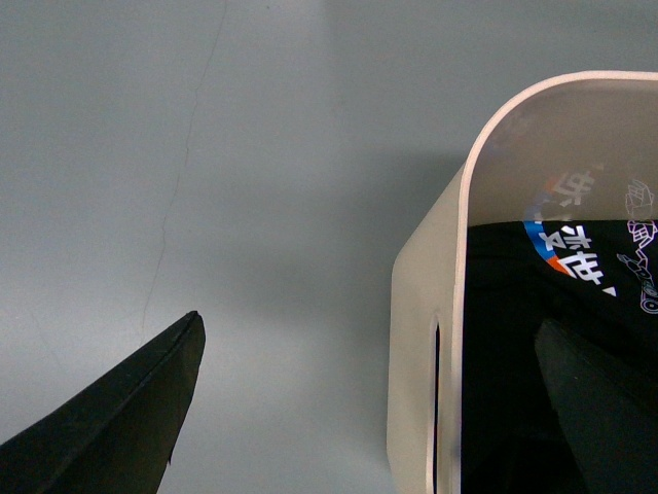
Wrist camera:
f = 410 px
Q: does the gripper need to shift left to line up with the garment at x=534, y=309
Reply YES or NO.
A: NO
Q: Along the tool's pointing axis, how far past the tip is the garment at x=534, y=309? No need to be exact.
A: 17 cm along the approach axis.
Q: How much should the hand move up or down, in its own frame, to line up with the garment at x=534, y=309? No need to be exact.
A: Shift 13 cm down.
